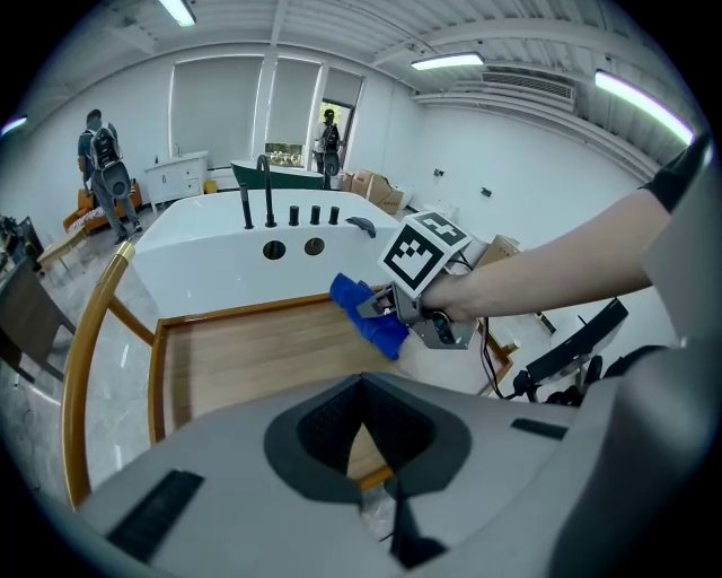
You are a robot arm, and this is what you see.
Point column 446, row 315 is at a depth of 0.193 m.
Compared with point column 316, row 379, point column 357, row 353 is farther from the lens by 0.042 m.
Point column 229, row 172 is at a depth of 2.203 m.
Between point column 519, row 299 and point column 461, row 222, the one more in the foreground is point column 519, row 299.
The camera depth at point column 422, row 181 is 3.177 m.
